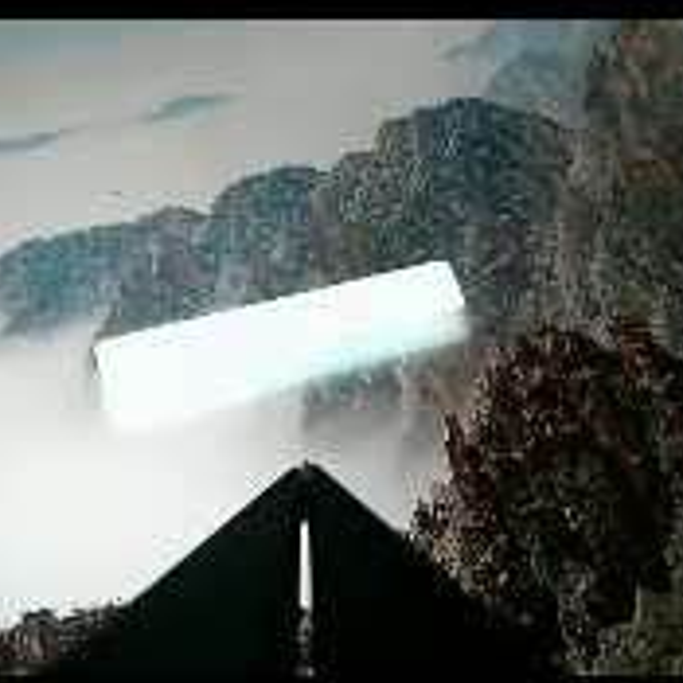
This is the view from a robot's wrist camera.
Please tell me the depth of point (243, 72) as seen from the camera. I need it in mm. 566
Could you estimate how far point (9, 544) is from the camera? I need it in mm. 426
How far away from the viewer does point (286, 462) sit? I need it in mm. 464
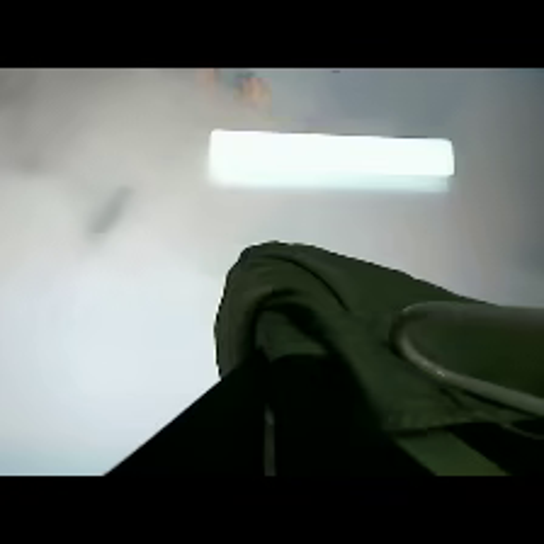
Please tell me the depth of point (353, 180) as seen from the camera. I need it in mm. 392
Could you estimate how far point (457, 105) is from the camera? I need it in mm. 412
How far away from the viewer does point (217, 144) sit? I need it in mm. 381
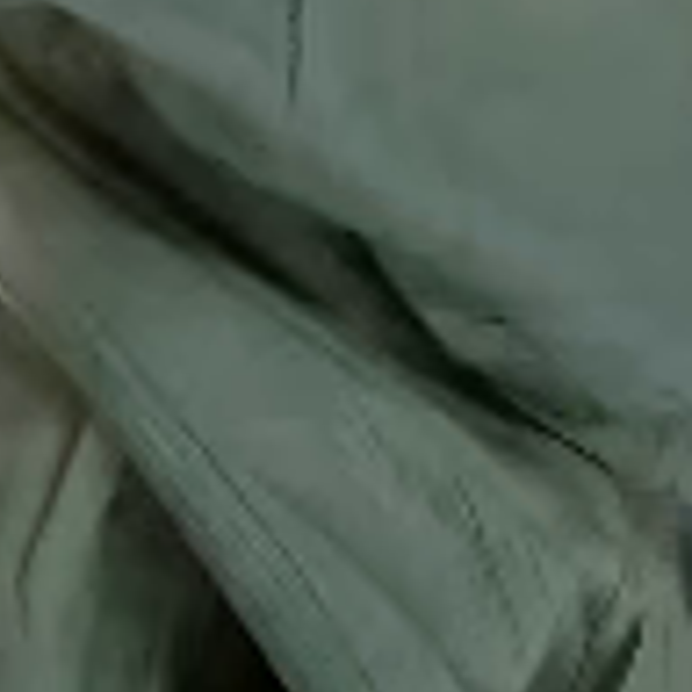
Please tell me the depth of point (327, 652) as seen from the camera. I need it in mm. 305
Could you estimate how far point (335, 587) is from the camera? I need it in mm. 304
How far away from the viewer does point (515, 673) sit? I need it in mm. 323
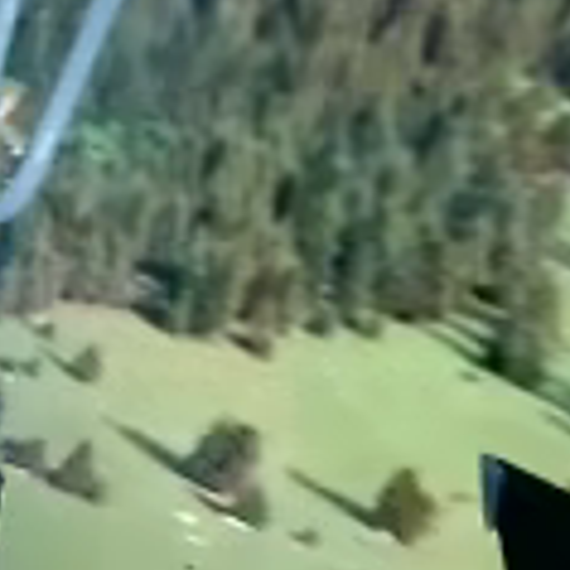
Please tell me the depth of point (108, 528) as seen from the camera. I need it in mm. 325
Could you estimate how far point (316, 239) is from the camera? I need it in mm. 318
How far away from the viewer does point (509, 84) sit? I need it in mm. 311
